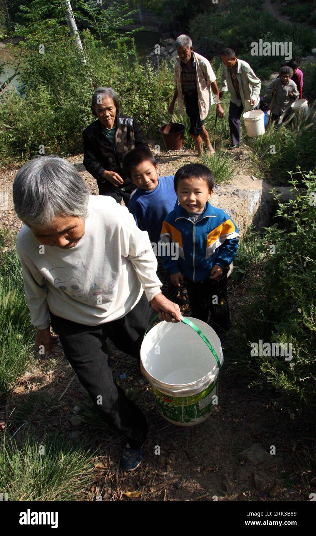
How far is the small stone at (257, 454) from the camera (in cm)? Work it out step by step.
Endpoints: (240, 454), (271, 458)
True size ≈ 18.5 cm
Size in pixels = √((271 − 240)² + (458 − 454)²) = 31 px
Focal length ≈ 370 px
Depth = focal length × true size ÷ size in pixels = 370 × 18.5 ÷ 31 = 220.8 cm
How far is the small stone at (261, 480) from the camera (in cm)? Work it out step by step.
Endpoints: (262, 471), (262, 491)
True size ≈ 11.1 cm
Size in pixels = 491 − 471 = 20 px
Depth = focal length × true size ÷ size in pixels = 370 × 11.1 ÷ 20 = 205.3 cm
